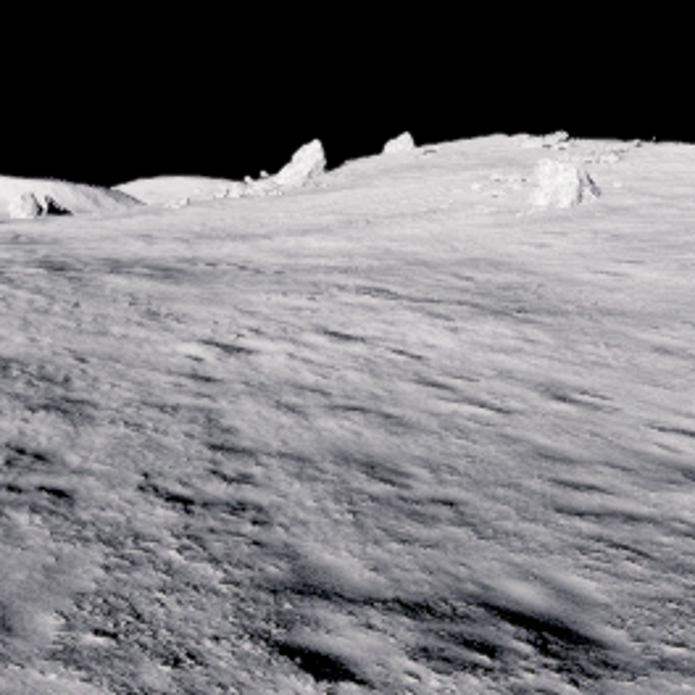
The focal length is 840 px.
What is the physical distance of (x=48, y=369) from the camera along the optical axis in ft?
45.4

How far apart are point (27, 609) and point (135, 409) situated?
21.5 ft

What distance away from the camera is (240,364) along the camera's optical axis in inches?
618

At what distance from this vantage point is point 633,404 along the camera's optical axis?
49.2ft

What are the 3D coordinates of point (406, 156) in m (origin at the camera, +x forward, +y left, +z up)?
(68.27, -3.62, 13.41)

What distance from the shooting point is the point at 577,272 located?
3179 cm

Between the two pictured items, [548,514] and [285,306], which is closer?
[548,514]

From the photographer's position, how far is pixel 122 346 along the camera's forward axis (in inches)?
652

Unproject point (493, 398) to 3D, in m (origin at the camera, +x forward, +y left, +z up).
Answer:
(14.57, -2.27, -0.93)

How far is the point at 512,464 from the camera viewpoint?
11.0 m

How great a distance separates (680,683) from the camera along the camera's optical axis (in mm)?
5777

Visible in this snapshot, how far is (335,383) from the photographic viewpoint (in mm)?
14802

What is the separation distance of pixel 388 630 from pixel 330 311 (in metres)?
17.1

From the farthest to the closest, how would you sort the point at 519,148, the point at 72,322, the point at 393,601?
the point at 519,148 > the point at 72,322 > the point at 393,601

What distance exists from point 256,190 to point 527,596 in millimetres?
58522

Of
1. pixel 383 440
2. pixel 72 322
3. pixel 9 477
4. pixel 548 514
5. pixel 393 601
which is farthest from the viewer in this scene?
pixel 72 322

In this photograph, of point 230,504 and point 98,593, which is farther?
point 230,504

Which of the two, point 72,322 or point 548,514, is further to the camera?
point 72,322

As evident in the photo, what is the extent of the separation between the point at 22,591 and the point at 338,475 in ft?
15.3

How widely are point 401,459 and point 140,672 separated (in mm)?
6235

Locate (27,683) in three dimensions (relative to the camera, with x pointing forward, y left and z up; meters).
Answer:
(4.46, 1.87, -1.95)

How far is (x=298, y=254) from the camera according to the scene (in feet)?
129

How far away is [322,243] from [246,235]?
613 centimetres
